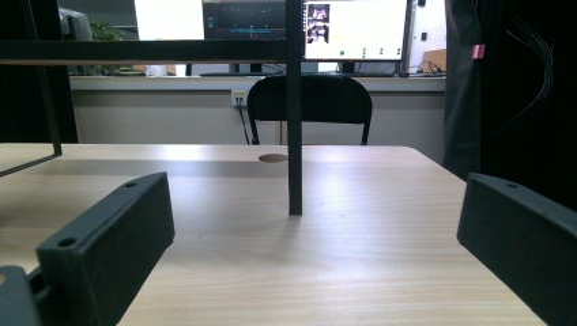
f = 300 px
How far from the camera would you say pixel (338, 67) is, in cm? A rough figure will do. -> approximately 185 cm
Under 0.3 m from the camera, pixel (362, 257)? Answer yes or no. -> yes
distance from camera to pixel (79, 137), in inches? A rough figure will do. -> approximately 63 in
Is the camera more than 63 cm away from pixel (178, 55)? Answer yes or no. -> no
